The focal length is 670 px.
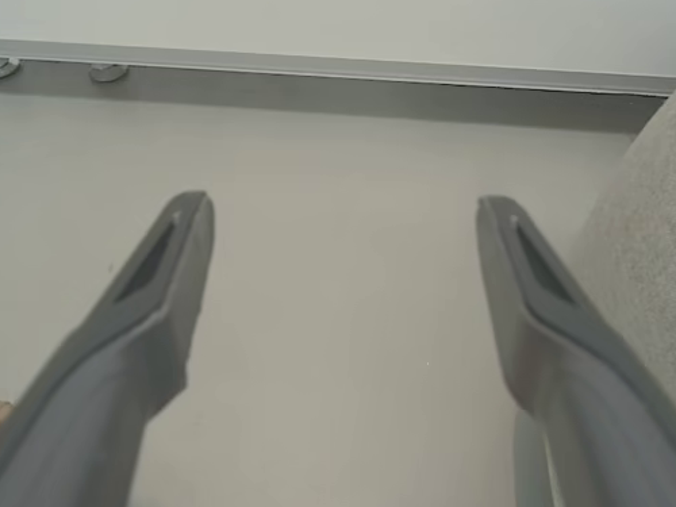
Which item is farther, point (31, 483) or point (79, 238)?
point (79, 238)

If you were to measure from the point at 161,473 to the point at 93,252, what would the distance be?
18.2 centimetres

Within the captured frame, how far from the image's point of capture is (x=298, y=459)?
16.58 inches

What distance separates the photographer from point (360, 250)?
1.665 feet

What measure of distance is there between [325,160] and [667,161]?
36.8 cm

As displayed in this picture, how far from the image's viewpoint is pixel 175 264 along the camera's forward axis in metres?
0.093

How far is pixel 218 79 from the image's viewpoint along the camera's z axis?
629mm

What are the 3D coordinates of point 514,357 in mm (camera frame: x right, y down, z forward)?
(23, 13, 90)

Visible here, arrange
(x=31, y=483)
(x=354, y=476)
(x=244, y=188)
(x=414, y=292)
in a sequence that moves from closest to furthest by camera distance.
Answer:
(x=31, y=483), (x=354, y=476), (x=414, y=292), (x=244, y=188)

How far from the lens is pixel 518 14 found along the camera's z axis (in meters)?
0.479

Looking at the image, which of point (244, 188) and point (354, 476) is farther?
point (244, 188)

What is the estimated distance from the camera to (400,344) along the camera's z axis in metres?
0.464

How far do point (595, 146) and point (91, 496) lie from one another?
1.856 ft

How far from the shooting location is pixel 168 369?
0.090 metres

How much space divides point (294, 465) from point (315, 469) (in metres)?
0.013

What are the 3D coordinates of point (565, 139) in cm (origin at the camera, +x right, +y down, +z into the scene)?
(19.9, -9.9, 57.3)

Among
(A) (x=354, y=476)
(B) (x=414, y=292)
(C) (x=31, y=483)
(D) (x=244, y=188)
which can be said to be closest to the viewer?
(C) (x=31, y=483)

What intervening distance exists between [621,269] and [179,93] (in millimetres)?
483

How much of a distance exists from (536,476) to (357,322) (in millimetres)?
145

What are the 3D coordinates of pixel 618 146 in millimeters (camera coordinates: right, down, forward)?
(241, -92, 566)

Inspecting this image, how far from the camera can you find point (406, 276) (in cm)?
49.4

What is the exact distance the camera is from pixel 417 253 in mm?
506

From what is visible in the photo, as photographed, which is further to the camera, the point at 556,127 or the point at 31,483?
the point at 556,127
